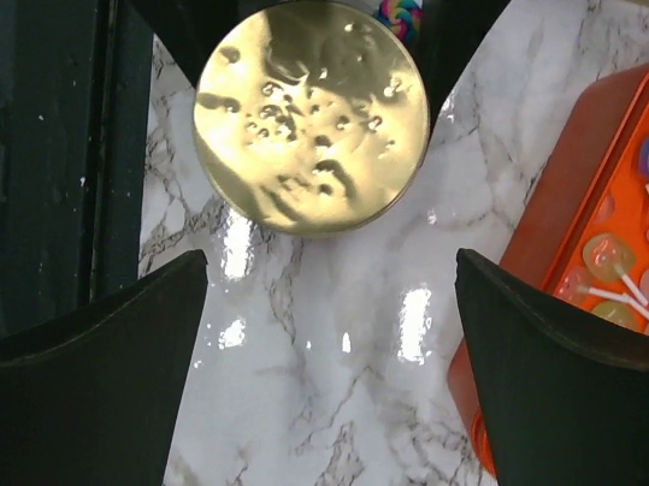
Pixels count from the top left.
- Check: the rainbow-swirl candy @ (400, 15) lies to the left of the end effector? (yes/no)
- no
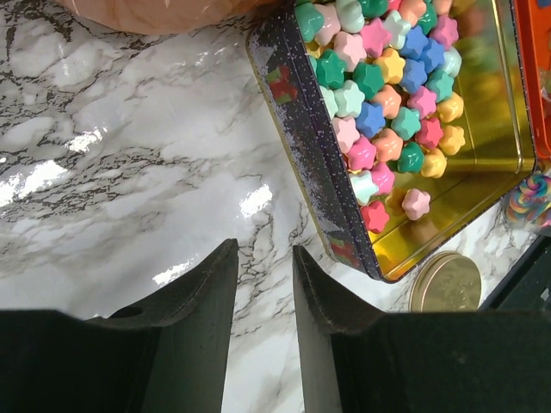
- Check: the tin @ (307, 159) lies to the left of the end effector? (yes/no)
- no
